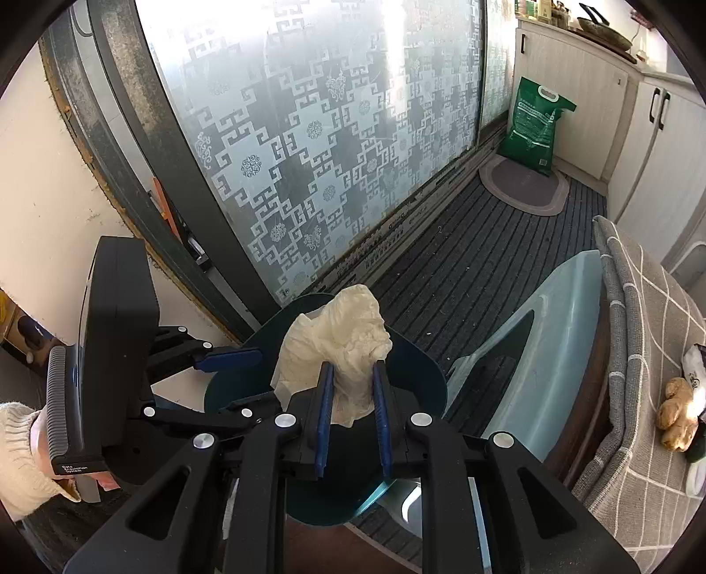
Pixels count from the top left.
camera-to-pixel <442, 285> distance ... 0.658 meters
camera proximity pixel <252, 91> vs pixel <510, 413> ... pixel <510, 413>
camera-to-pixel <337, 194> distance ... 0.446 meters
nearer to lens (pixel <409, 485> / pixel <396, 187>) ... pixel <409, 485>
